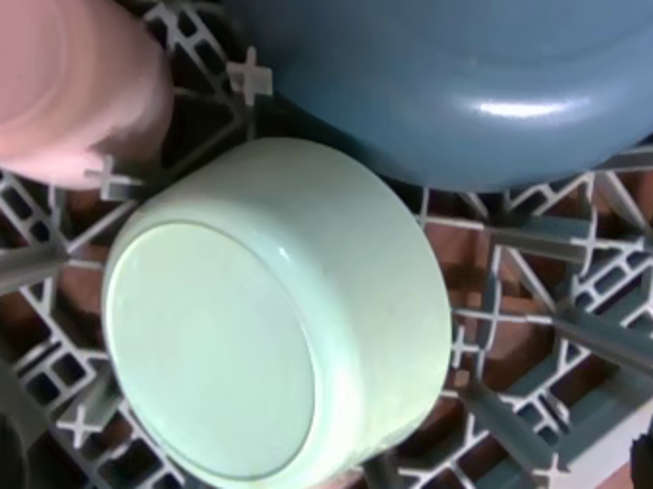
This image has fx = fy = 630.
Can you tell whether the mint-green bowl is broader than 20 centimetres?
No
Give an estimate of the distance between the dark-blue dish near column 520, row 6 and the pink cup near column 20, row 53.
14.1 centimetres
